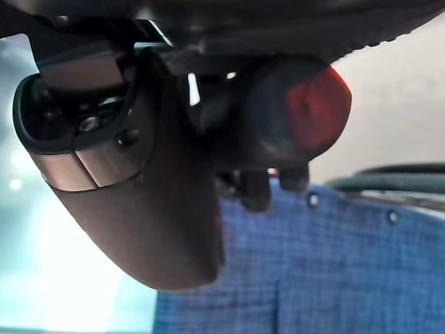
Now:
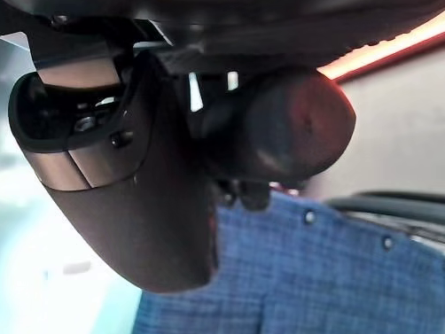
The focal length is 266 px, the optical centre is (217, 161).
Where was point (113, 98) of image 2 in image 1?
on the gripper
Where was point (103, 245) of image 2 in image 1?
on the gripper
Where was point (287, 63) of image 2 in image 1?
on the gripper
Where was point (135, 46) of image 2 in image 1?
on the gripper
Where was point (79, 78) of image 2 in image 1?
on the gripper
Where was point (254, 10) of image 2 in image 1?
on the gripper
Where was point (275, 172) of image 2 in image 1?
on the gripper
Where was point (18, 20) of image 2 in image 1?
on the gripper
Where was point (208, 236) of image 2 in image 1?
on the gripper
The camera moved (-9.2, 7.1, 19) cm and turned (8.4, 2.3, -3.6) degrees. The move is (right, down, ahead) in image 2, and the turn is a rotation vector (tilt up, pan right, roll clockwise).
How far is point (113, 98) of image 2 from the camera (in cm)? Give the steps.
In image 1: it moves with the camera, so can't triangulate
Depth ≈ 6.1 cm
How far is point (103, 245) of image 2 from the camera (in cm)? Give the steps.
In image 1: it moves with the camera, so can't triangulate
Depth ≈ 7.1 cm
